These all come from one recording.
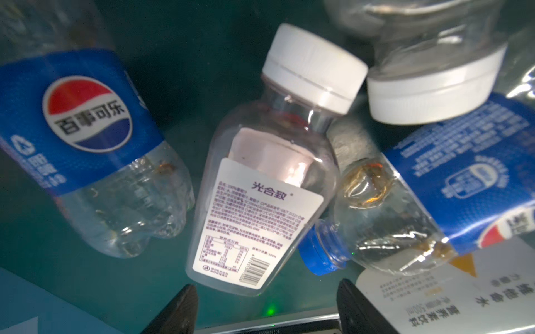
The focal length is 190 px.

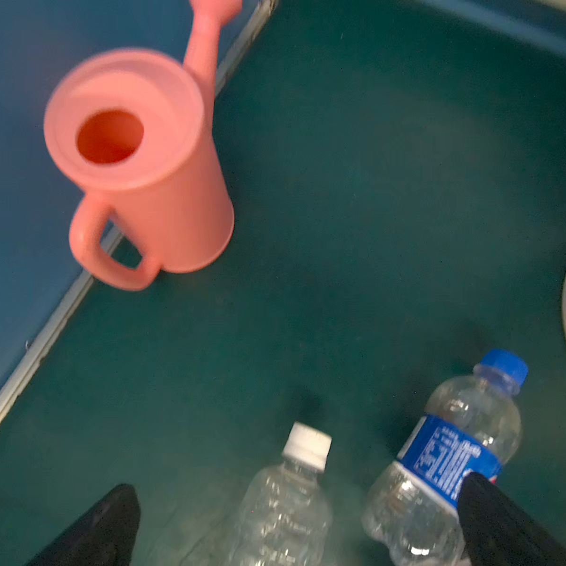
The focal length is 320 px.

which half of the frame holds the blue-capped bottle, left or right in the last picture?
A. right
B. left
A
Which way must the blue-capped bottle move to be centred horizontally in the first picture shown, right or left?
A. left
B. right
B
